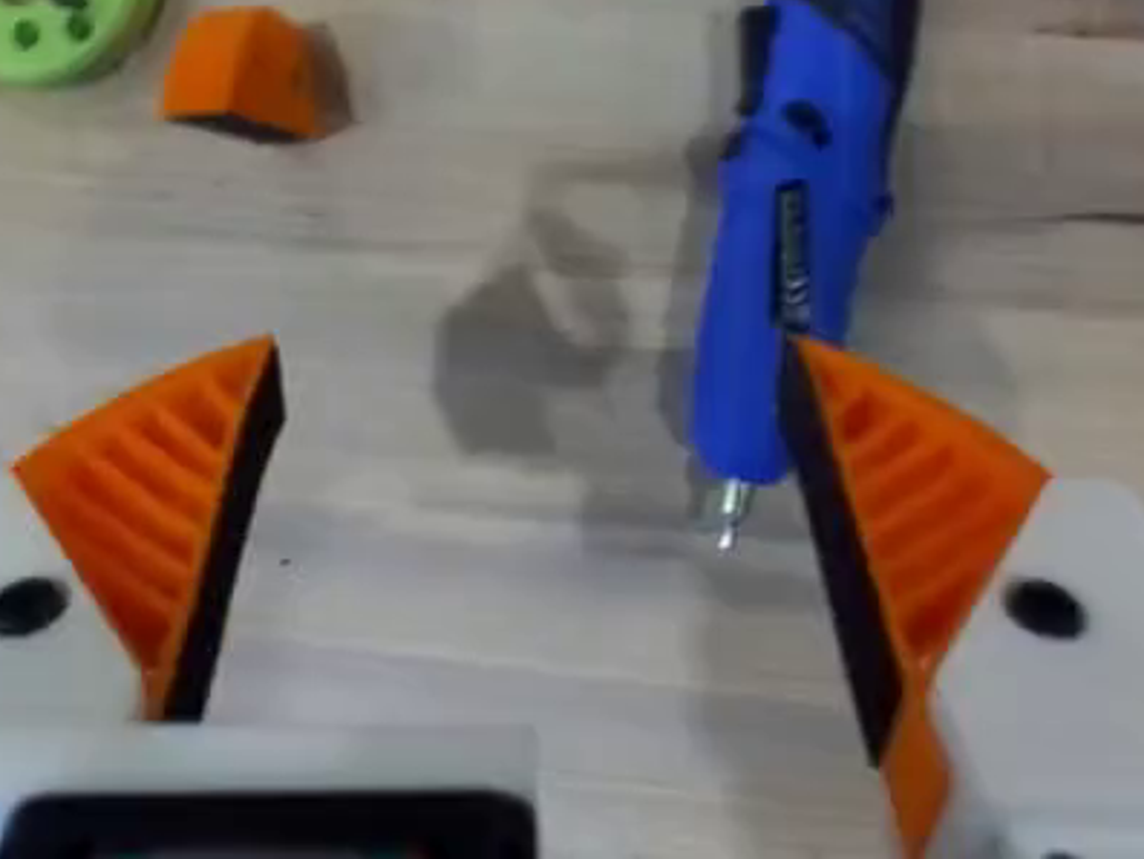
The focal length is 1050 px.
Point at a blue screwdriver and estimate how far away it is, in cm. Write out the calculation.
Position in the image: (828, 38)
Edges: (721, 181), (890, 205)
Span in pixels = √((890 - 721)² + (205 - 181)²) = 171 px
Real span ≈ 5.3 cm
Depth = focal length · real span / span in pixels = 1050 · 5.3 / 171 = 32.5 cm
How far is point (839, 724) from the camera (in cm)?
37.6
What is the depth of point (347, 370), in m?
0.379
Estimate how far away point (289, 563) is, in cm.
38.8
